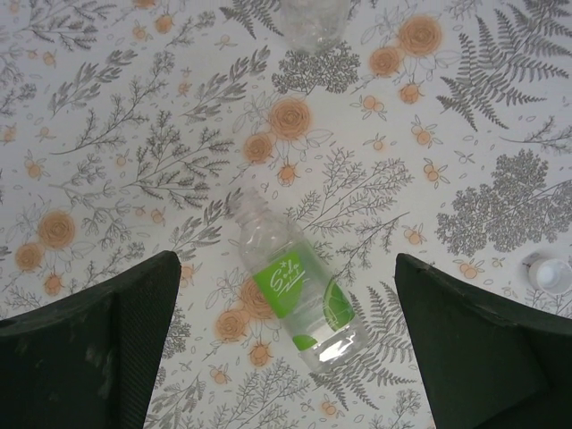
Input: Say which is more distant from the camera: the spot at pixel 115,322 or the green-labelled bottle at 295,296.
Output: the green-labelled bottle at 295,296
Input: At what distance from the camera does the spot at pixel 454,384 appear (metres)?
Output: about 0.093 m
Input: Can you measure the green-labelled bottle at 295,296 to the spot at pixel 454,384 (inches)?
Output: about 7.4 in
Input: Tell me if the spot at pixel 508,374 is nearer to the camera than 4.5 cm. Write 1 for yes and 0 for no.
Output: 0
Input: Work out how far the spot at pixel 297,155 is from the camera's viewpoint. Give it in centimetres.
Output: about 33.8 cm
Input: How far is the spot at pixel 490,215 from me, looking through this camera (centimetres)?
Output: about 32.3 cm
